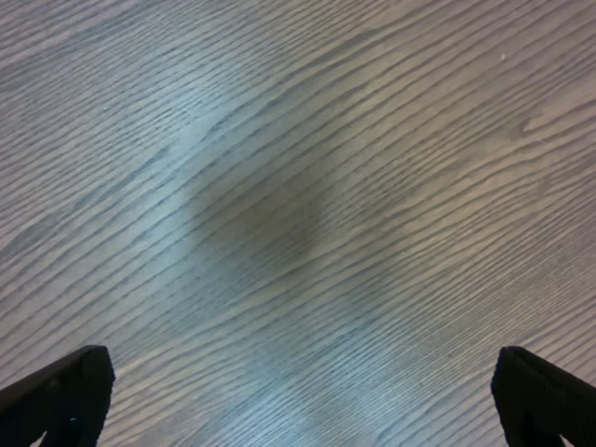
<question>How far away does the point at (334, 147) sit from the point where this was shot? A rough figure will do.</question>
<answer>About 12 in</answer>
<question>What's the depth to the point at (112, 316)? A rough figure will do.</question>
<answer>About 11 in</answer>
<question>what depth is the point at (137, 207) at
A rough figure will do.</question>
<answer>About 11 in</answer>
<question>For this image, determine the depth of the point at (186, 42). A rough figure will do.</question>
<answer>About 11 in</answer>
